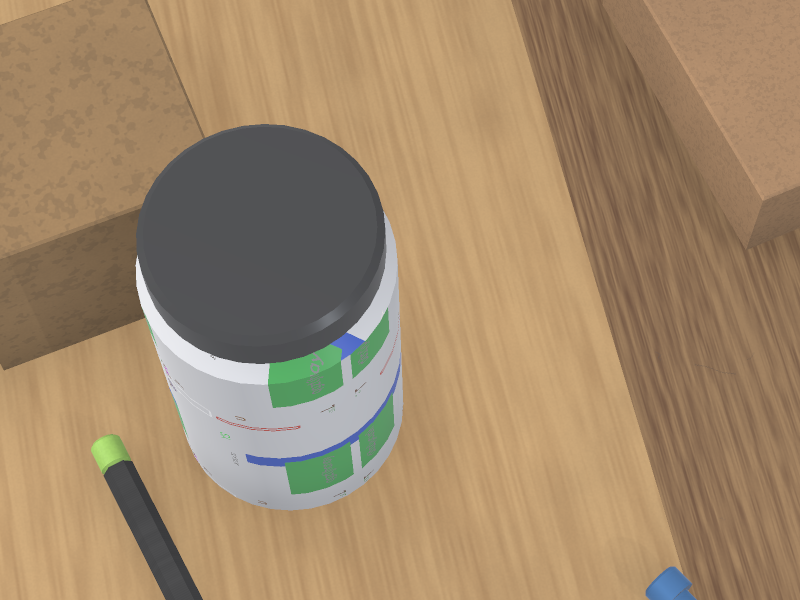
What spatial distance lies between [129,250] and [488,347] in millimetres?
119

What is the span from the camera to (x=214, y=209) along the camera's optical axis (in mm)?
465

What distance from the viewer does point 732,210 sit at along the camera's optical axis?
1.958ft

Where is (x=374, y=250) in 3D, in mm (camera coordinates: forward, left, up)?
(460, 6, 12)

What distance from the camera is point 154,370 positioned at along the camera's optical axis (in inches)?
22.99

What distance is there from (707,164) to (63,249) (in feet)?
0.696

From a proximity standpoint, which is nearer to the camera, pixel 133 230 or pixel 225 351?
pixel 225 351

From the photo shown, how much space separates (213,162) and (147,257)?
31 mm

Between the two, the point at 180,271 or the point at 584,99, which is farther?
the point at 584,99

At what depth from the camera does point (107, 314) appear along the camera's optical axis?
578 millimetres

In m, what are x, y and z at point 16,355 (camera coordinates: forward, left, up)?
(0.578, 0.121, -0.017)

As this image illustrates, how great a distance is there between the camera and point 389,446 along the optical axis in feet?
1.833

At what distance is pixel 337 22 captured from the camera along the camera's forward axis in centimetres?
63.8

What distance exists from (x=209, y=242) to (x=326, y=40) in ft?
0.625

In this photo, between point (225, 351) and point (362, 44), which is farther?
point (362, 44)

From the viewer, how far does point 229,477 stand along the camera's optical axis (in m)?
0.543

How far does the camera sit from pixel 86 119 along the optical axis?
0.542 meters

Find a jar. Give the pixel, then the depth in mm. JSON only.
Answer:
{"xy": [275, 313], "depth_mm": 453}
